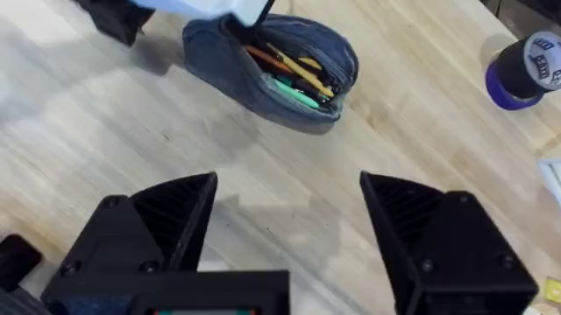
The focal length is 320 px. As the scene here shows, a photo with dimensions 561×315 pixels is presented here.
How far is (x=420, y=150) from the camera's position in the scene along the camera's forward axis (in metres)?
0.504

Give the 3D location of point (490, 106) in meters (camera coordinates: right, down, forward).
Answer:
(0.348, -0.079, 0.540)

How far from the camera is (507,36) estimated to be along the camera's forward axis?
22.18 inches

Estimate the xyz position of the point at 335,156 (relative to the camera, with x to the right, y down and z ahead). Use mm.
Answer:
(75, 4, 473)

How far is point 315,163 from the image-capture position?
46.6 centimetres

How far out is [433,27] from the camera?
0.533 m

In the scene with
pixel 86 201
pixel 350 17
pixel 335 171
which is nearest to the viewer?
pixel 86 201

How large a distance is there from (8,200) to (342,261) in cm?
43.1

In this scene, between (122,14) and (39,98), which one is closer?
(122,14)

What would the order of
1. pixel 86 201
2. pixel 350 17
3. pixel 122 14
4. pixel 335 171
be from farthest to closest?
1. pixel 350 17
2. pixel 335 171
3. pixel 86 201
4. pixel 122 14

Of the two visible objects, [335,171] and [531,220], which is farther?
[531,220]

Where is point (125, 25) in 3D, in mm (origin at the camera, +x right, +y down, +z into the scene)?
(-152, -123, 307)

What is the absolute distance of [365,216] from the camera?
0.473 meters

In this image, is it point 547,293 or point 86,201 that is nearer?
point 86,201

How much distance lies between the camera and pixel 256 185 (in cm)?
44.5

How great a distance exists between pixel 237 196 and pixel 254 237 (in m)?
0.061

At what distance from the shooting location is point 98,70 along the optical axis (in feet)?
1.371

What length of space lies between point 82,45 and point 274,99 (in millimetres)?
262

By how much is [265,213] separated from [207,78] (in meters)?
0.202

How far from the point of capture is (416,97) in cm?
51.2

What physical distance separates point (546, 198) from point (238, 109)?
537mm

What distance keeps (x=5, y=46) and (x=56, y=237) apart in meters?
0.246

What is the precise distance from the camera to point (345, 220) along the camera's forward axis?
18.37 inches
